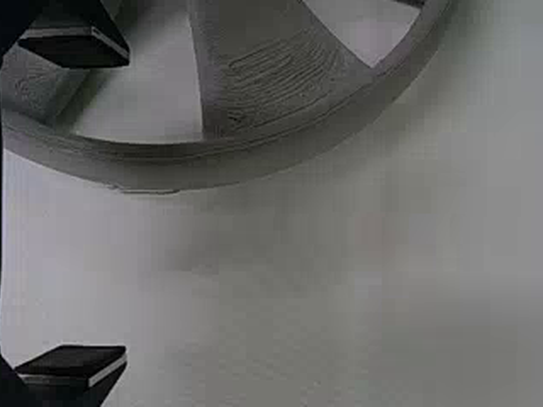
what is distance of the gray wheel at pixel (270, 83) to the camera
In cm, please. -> roughly 19.5 centimetres
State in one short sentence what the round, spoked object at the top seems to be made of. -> It seems to be made of gray plastic, possibly 3D printed.
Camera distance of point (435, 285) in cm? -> roughly 18.7 centimetres
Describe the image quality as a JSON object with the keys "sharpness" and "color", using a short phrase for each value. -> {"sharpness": "somewhat soft and grainy", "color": "muted, nearly all gray"}
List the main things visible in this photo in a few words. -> Gray spoked wheel, two black gripper fingers, pale surface
